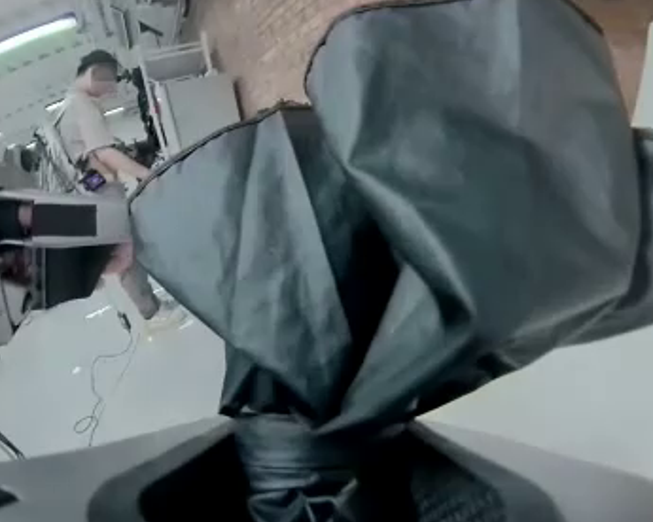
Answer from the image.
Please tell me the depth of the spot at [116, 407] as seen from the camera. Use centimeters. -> Approximately 125.2 cm.
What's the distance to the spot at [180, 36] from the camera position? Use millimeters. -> 2976 mm.
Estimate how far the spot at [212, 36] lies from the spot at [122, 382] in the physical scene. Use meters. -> Estimated: 2.882 m.
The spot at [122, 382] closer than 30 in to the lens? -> no
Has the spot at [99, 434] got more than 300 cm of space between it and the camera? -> no
